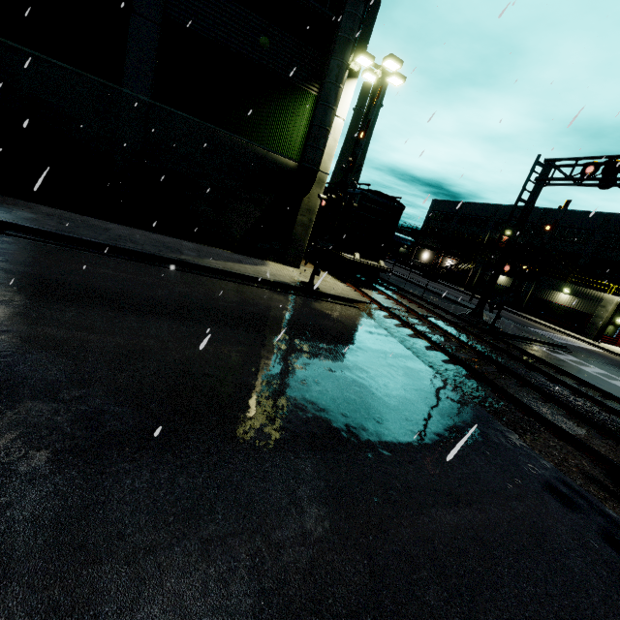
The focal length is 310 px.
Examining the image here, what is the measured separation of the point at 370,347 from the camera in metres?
8.98

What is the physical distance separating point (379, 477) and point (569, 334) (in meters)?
37.1

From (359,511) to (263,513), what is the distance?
1123 millimetres

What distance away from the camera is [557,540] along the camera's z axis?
402 centimetres

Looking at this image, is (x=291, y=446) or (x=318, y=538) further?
(x=291, y=446)

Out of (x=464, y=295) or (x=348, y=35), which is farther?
(x=464, y=295)

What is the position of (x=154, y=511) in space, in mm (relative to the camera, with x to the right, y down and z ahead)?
(-1407, 1819, 2805)

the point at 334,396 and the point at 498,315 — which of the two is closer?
the point at 334,396

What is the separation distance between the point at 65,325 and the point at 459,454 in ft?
22.8

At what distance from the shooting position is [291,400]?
515 centimetres

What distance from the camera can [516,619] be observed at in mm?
2895

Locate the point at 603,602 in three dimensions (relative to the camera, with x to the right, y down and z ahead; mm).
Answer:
(3176, 3165, 3359)

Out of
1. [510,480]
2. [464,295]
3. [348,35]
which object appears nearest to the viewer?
[510,480]

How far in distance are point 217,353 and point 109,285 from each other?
3614 mm

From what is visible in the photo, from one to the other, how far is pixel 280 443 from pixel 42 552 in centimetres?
243

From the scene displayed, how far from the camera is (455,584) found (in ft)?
9.94

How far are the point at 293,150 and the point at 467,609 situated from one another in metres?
15.8

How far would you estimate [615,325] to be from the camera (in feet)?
110

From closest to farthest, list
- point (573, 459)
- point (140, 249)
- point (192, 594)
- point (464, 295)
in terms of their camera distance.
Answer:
point (192, 594), point (573, 459), point (140, 249), point (464, 295)

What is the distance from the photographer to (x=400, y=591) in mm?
2809

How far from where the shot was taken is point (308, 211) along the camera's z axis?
15758 millimetres

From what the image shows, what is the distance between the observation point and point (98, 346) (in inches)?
193

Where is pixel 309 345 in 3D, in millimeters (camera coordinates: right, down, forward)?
(-12, 876, 7680)
